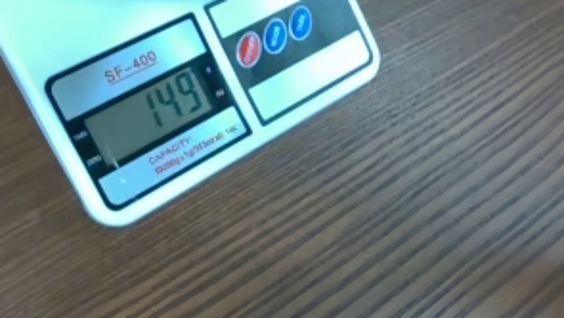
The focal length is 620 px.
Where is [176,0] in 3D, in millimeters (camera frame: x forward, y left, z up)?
(246, 43, 64)

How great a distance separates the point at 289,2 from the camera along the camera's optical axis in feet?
0.888

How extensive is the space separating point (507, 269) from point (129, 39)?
8.55 inches

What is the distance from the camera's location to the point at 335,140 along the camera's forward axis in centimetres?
29.3

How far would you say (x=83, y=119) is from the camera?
22.6cm

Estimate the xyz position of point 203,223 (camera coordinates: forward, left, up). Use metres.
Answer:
(0.259, 0.033, -0.027)

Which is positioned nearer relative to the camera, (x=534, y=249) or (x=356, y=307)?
(x=356, y=307)

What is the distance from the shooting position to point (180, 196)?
0.257 meters

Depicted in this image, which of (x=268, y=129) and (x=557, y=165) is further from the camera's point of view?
(x=557, y=165)

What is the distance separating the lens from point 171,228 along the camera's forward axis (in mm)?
253

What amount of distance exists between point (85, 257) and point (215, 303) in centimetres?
5.7

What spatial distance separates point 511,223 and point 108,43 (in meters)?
0.221

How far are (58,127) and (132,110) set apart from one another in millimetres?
29

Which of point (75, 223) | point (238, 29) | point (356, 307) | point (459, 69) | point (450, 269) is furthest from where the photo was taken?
point (459, 69)

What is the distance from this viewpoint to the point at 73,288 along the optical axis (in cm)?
23.3

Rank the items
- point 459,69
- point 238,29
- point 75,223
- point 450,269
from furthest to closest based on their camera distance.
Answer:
point 459,69
point 450,269
point 238,29
point 75,223

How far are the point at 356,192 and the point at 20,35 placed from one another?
162 millimetres

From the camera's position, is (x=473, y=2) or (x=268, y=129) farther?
(x=473, y=2)

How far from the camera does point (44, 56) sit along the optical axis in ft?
0.722

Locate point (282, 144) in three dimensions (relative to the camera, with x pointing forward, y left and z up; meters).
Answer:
(0.281, 0.001, 0.007)

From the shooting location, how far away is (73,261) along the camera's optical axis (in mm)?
234

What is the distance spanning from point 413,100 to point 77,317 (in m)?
0.188

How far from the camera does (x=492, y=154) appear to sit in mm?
332
